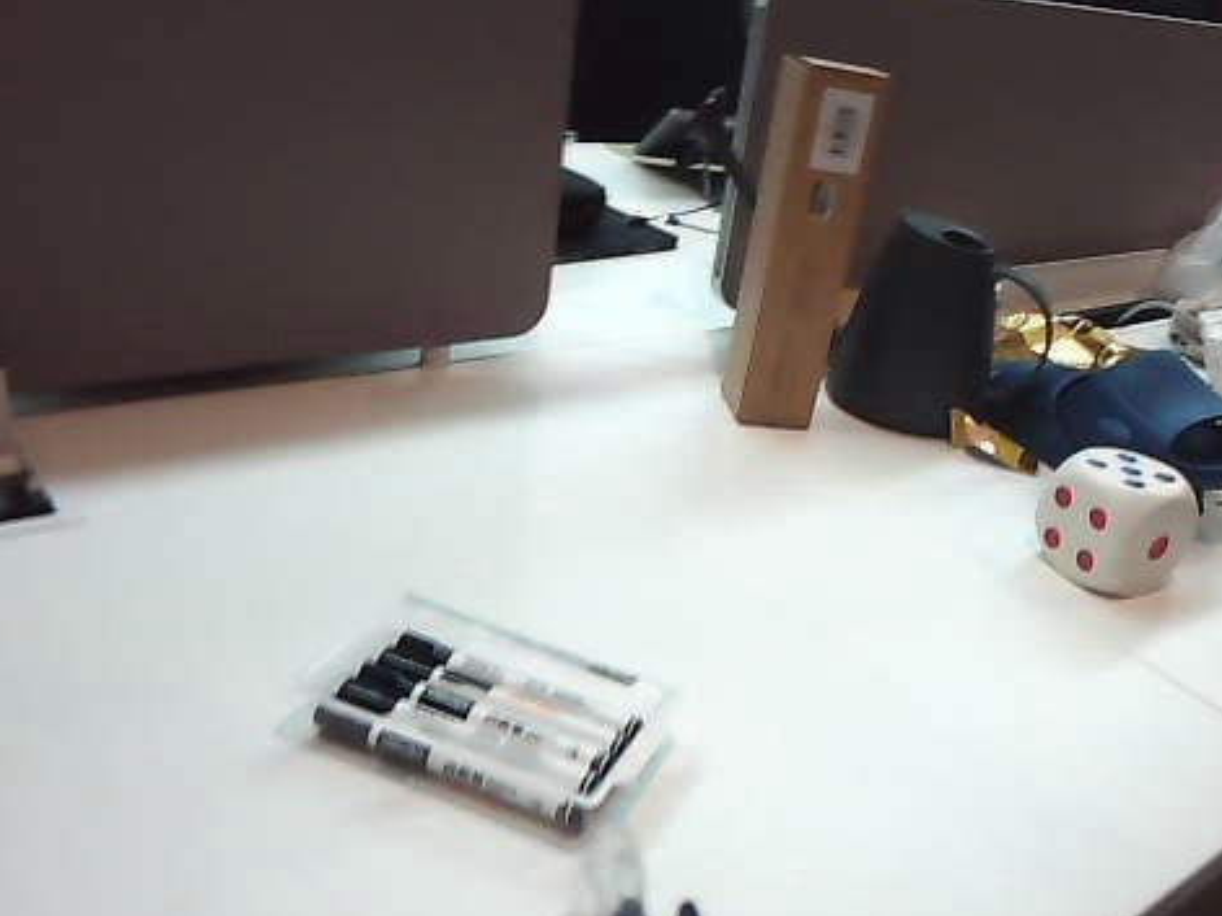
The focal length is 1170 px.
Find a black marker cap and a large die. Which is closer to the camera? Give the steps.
Black marker cap: at (413, 644), depth ≈ 62.0 cm
Large die: at (1116, 512), depth ≈ 80.6 cm
Compare the depths: 62.0 < 80.6
Answer: black marker cap
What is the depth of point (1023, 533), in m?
0.892
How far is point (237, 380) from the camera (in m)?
0.894
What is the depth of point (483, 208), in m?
0.921
